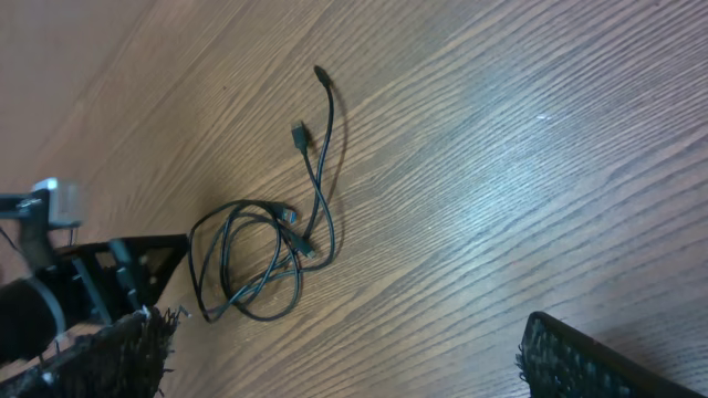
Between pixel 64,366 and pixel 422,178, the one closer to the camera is pixel 64,366.
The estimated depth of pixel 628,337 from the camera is 24.4 centimeters.
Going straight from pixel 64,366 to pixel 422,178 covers 29.1 centimeters.
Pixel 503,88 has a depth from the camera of 29.4 centimeters.
